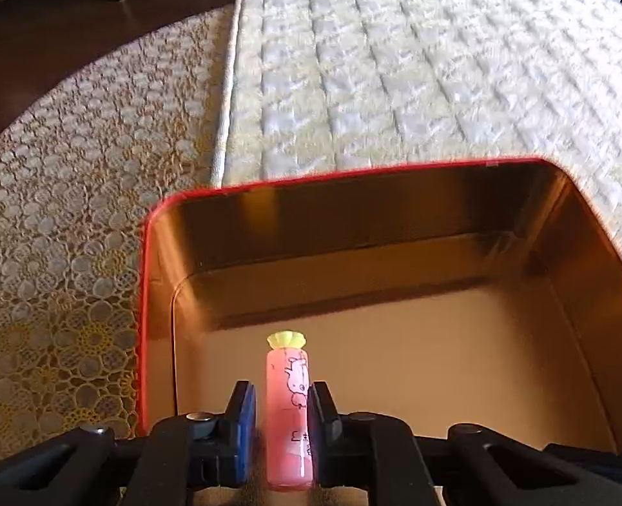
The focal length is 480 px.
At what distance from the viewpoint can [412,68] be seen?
0.350 m

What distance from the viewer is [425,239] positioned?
0.764 feet

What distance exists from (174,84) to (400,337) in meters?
0.258

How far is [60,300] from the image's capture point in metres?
0.231

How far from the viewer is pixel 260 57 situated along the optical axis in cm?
35.6

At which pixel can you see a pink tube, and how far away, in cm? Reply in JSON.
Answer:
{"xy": [287, 384], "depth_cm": 14.6}

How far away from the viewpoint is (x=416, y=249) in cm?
23.2

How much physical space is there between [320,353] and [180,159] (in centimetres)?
15.8

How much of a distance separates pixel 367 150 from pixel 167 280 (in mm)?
153

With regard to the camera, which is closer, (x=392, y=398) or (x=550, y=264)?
(x=392, y=398)

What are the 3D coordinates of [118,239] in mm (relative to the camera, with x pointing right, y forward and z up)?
(-107, 256, 9)

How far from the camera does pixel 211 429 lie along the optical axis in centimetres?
10.0

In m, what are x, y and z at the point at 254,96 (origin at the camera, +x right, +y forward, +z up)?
(-0.038, 0.324, 0.109)

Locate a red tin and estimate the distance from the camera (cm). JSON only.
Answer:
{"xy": [351, 177], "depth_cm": 18.9}

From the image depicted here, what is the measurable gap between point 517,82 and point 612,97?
9.8 cm

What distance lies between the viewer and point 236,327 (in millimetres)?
215

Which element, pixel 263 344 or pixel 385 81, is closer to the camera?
pixel 263 344

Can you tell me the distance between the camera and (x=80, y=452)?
0.078 metres

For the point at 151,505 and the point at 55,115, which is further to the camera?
the point at 55,115
